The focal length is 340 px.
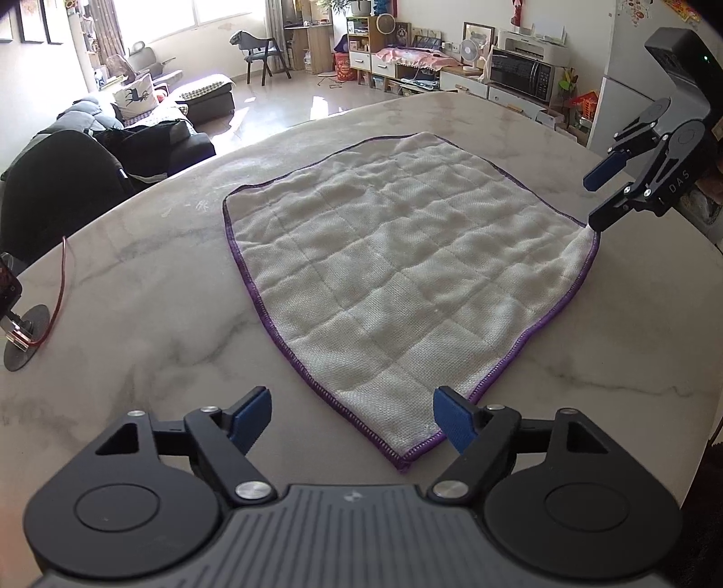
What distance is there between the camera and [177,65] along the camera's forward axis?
9.836 feet

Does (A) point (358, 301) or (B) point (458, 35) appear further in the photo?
(B) point (458, 35)

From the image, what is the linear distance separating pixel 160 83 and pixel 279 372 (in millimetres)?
4109

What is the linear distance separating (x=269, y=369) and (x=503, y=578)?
0.579 feet

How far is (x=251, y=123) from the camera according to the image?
2.409m

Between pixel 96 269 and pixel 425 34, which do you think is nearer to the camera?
pixel 96 269

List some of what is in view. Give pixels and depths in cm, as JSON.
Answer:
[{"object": "desk", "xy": [136, 280], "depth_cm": 25.4}, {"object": "towel", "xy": [406, 280], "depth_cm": 23.2}]

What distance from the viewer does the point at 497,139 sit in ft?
1.254

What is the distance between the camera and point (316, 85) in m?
3.037

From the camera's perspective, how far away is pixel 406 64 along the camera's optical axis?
225.6cm

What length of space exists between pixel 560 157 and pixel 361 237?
32.7 cm

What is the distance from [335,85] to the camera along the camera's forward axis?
3.000m

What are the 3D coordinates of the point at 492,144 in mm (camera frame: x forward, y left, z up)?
(371, -182, 217)

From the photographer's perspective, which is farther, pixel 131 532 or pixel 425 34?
pixel 425 34

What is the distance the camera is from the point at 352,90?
2.827 m

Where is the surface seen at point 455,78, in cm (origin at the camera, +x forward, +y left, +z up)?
(194.9, -75.6, 170.2)

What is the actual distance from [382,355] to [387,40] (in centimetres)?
343.7

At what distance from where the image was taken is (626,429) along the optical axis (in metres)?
0.148
